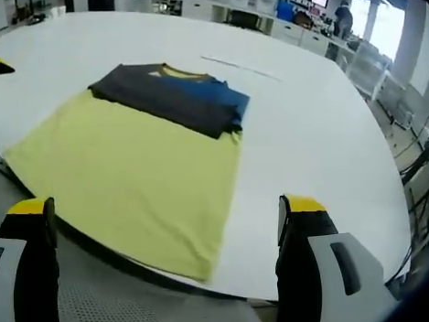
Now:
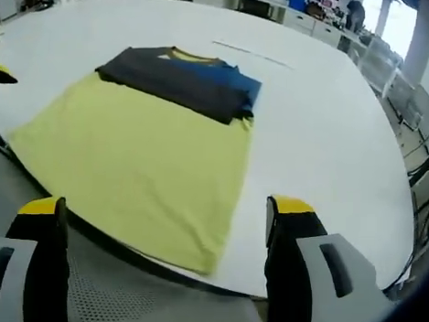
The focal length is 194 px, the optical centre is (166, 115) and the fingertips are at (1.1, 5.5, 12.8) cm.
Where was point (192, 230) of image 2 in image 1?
[186, 239]
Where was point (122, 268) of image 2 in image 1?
[118, 277]
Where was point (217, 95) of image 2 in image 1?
[206, 111]
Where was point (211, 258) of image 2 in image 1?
[206, 265]
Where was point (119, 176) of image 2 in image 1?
[113, 190]
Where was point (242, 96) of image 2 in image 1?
[231, 111]
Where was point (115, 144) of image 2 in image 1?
[109, 161]
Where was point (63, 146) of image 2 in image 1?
[58, 163]
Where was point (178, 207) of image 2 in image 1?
[172, 218]
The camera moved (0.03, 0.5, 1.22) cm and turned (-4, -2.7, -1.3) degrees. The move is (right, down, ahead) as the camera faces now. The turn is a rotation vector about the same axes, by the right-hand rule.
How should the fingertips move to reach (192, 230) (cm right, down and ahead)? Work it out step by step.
In image 1: (186, 239)
Lens distortion: too large to triangulate
Depth ~ 18.6 cm
Right of the camera ~ 2.9 cm
Down from the camera ~ 12.7 cm
From the fingertips = (right, down, depth) - fingertips = (2.9, 12.7, 18.6) - (1.1, 5.5, 12.8) = (1.8, 7.2, 5.8) cm
Would closing now pinch that exact spot? no
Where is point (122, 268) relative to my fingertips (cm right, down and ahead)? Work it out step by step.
In image 1: (118, 277)
Lens distortion: too large to triangulate
Depth ~ 16.3 cm
Right of the camera ~ -5.0 cm
Down from the camera ~ 17.2 cm
From the fingertips = (right, down, depth) - fingertips = (-5.0, 17.2, 16.3) - (1.1, 5.5, 12.8) = (-6.1, 11.7, 3.5) cm
Would closing now pinch that exact spot? no
